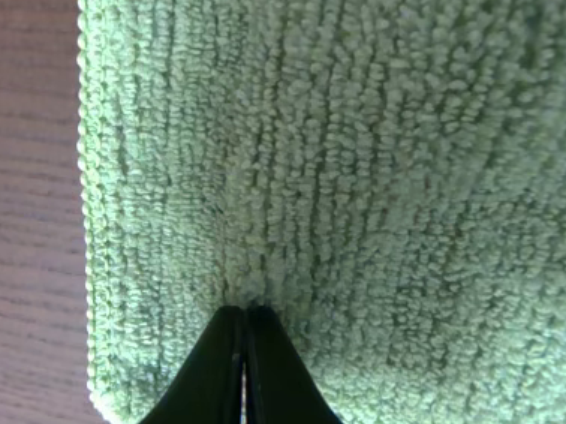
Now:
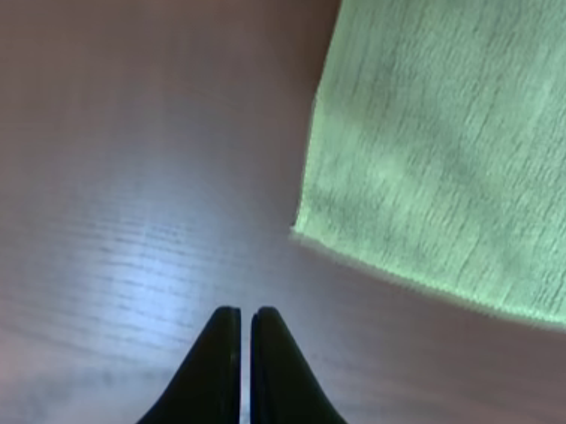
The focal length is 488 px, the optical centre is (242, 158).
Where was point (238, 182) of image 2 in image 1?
[6, 289]
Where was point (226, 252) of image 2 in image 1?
[28, 404]
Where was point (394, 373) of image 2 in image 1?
out of view
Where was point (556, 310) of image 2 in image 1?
out of view
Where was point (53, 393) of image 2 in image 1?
out of view
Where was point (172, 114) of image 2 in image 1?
out of view
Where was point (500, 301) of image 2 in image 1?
out of view
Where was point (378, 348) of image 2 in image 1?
out of view
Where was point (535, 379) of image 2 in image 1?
out of view
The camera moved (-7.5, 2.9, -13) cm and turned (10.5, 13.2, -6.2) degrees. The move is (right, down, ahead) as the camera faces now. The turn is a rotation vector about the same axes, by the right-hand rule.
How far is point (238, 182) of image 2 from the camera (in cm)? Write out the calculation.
Same point in image 1: (6, 289)
Lens distortion: small
With the camera's turn undone = (6, 289) rotated by (-10.5, -13.2, 6.2) degrees = (-202, 383)
Disparity in x = -202 - 238 = -440 px
Pixels from centre = -202 - 242 = -444 px
Depth = (focal length * move right - pixels from centre * move ahead) / disparity = (488 * (-7.5) - (-444) * (-13)) / (-440) = (-3660 - 5772) / (-440) = -9432 / (-440) = 21.4 cm
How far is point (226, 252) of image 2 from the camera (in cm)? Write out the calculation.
Same point in image 1: (28, 404)
Lens distortion: small
With the camera's turn undone = (28, 404) rotated by (-10.5, -13.2, 6.2) degrees = (-207, 544)
Disparity in x = -207 - 226 = -433 px
Pixels from centre = -207 - 242 = -449 px
Depth = (focal length * move right - pixels from centre * move ahead) / disparity = (488 * (-7.5) - (-449) * (-13)) / (-433) = (-3660 - 5837) / (-433) = -9497 / (-433) = 21.9 cm
